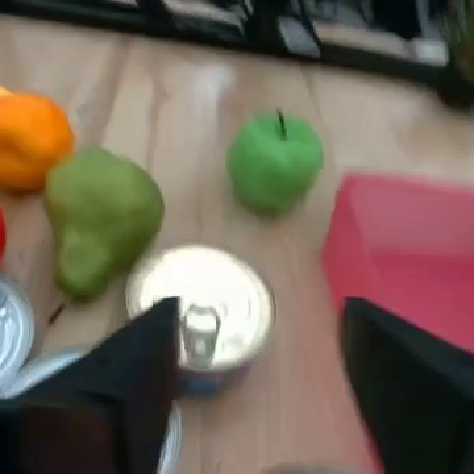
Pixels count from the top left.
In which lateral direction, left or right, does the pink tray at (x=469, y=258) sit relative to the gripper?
right
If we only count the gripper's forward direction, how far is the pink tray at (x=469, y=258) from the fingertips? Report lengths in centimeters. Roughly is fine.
25
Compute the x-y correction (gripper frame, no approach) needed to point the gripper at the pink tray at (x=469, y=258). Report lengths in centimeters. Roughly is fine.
right 21 and down 9
